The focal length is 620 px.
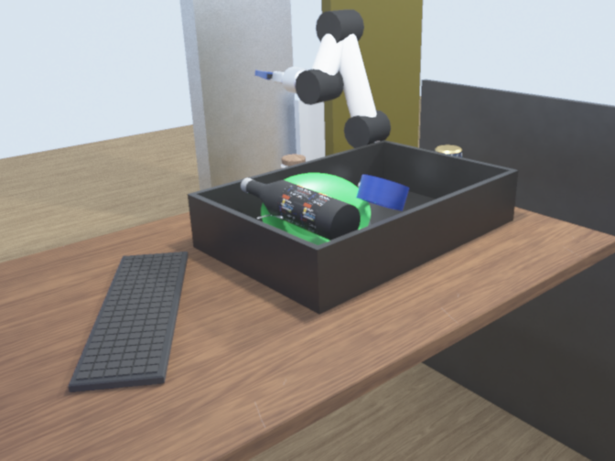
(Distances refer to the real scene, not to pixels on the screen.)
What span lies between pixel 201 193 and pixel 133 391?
51.8 centimetres

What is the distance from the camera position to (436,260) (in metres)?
1.228

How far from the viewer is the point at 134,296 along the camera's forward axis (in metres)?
1.097

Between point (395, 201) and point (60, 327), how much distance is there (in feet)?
2.099

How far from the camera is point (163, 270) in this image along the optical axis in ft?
3.910

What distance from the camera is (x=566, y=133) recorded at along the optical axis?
62.49 inches

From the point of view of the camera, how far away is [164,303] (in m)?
1.071

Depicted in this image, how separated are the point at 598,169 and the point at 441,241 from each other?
0.588 meters

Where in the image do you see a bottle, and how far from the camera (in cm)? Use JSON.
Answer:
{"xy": [306, 208], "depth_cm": 113.7}

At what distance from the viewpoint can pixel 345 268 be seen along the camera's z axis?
1.061m

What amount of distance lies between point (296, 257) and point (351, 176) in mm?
573

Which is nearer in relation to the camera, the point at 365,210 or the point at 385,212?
the point at 365,210

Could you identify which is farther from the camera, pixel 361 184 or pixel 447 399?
pixel 447 399

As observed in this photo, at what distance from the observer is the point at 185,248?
132.7cm

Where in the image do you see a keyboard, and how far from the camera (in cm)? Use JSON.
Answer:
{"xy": [134, 325], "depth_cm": 100.7}

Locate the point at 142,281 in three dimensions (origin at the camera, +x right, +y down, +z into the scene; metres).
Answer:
(-0.303, 0.093, 1.152)

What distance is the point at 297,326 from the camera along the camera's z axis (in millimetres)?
1017

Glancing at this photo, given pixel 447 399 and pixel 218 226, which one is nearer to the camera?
pixel 218 226

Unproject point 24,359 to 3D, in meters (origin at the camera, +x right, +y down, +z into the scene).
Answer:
(-0.430, 0.197, 0.958)
